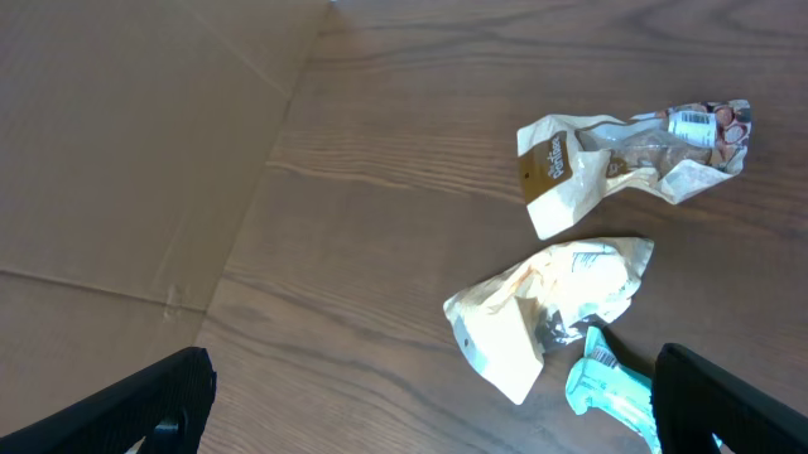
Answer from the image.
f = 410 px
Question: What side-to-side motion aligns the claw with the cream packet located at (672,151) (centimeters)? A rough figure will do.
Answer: Right: 25 centimetres.

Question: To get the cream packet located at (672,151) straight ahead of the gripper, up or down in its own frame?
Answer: Down.

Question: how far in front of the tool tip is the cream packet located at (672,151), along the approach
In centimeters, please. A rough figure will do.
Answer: About 30 centimetres.

